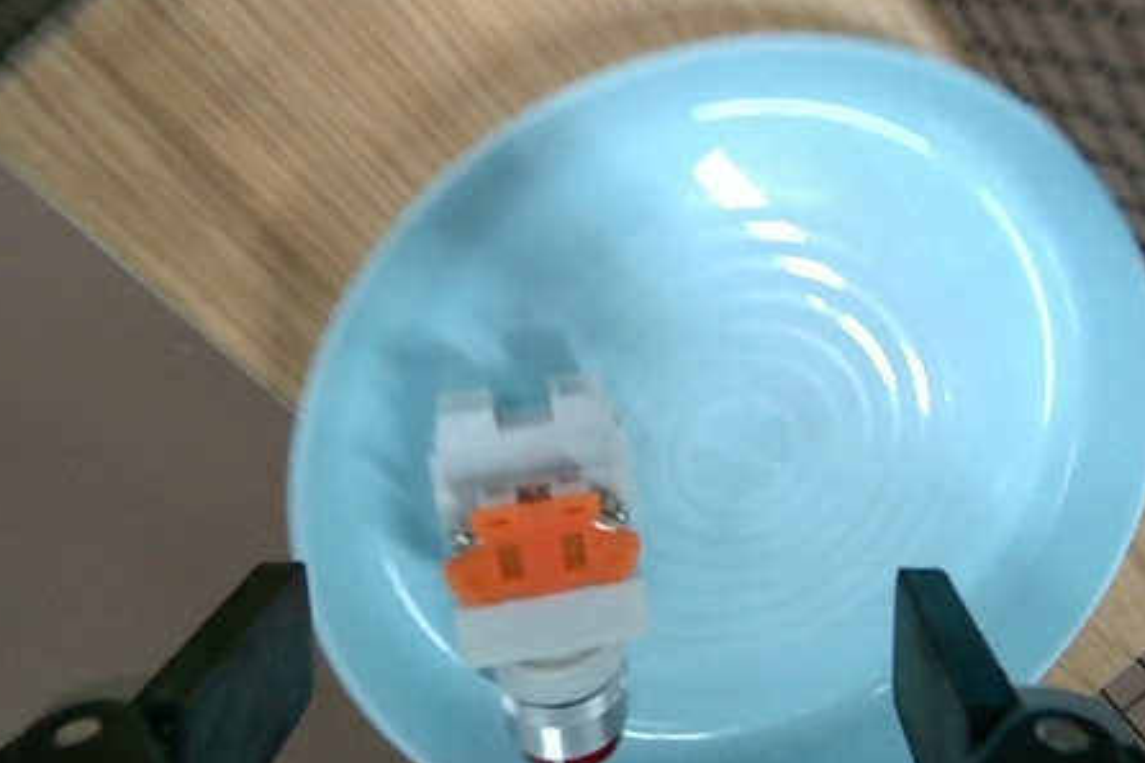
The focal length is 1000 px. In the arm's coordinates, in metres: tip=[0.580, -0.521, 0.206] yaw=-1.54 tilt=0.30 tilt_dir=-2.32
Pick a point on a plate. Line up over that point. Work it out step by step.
Plate: at (863, 366)
Spot straight below the gripper: (591, 577)
Gap right in the image ≈ 0.066 m
Gap up in the image ≈ 0.019 m
Image right, in the arm's axes = (cos(yaw), sin(yaw)) = (cos(-1.54), sin(-1.54)) = (0.031, -1.000)
Image up, in the arm's axes = (-sin(yaw), cos(yaw)) = (1.000, 0.031)
Move = gap right · image right + gap up · image up = 0.066 · (0.031, -1.000) + 0.019 · (1.000, 0.031) = (0.021, -0.065) m
Target = tip + move = (0.580, -0.521) + (0.021, -0.065) = (0.601, -0.586) m
Length of the move = √(0.021² + (-0.065)²) = 0.068 m
Already lined up (within 0.02 m)? 0.068 ≥ 0.02, so no
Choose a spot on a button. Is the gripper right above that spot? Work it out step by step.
Button: at (537, 558)
Spot straight below the gripper: (591, 577)
Gap right in the image ≈ -0.009 m
Gap up in the image ≈ 0.005 m
Image right, in the arm's axes = (cos(yaw), sin(yaw)) = (cos(-1.54), sin(-1.54)) = (0.031, -1.000)
Image up, in the arm's axes = (-sin(yaw), cos(yaw)) = (1.000, 0.031)
Move = gap right · image right + gap up · image up = -0.009 · (0.031, -1.000) + 0.005 · (1.000, 0.031) = (0.005, 0.009) m
Target = tip + move = (0.580, -0.521) + (0.005, 0.009) = (0.585, -0.512) m
Length of the move = √(0.005² + 0.009²) = 0.010 m
Lined up (within 0.02 m)? 0.010 < 0.02, so yes
